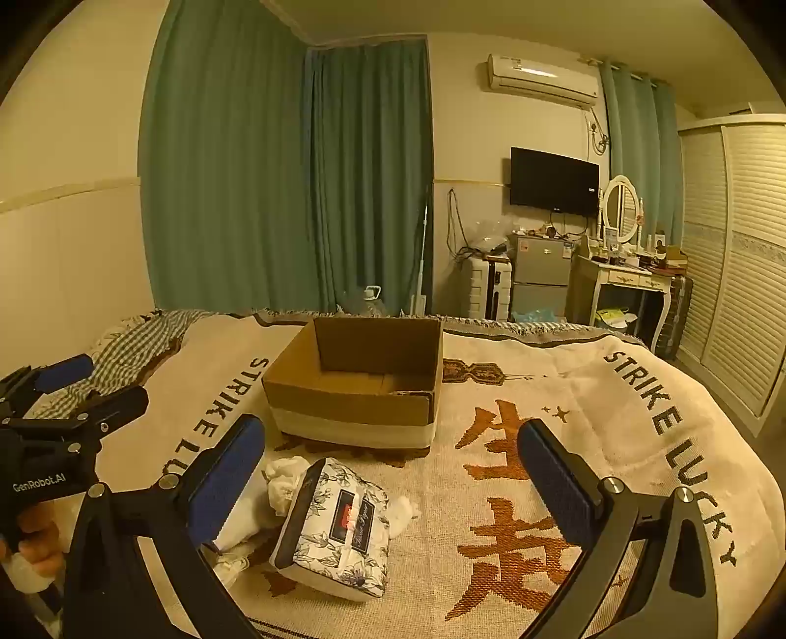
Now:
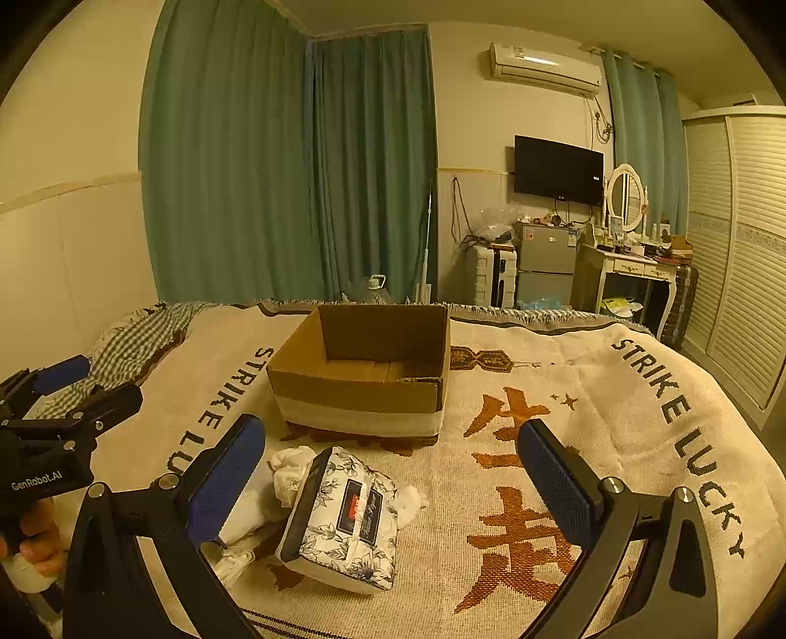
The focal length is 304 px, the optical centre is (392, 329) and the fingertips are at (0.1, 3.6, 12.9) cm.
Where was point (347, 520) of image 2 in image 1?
[340, 529]
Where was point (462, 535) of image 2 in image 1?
[453, 545]
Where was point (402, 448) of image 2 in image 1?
[394, 459]
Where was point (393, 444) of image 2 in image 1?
[386, 455]
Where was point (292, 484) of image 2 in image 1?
[285, 494]
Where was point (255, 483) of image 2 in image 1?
[251, 490]
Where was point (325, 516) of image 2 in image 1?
[318, 525]
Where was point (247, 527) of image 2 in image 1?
[242, 534]
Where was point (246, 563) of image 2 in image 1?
[241, 569]
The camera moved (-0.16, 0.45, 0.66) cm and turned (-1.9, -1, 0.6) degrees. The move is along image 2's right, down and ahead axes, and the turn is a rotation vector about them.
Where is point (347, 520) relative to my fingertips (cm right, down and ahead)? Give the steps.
In image 1: (340, 529)
Lens distortion: too large to triangulate
Depth by eye ≈ 18.9 cm
Right of the camera ≈ -3.3 cm
Down from the camera ≈ 13.9 cm
From the fingertips = (right, down, depth) − fingertips = (-3.3, 13.9, 18.9) − (0.1, 3.6, 12.9) = (-3.4, 10.3, 6.0) cm
Would closing now pinch that exact spot? no
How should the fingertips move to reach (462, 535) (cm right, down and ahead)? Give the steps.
In image 1: (453, 545)
Lens distortion: too large to triangulate
Depth by eye ≈ 24.5 cm
Right of the camera ≈ 7.0 cm
Down from the camera ≈ 20.4 cm
From the fingertips = (right, down, depth) − fingertips = (7.0, 20.4, 24.5) − (0.1, 3.6, 12.9) = (6.9, 16.8, 11.6) cm
Would closing now pinch that exact spot? no
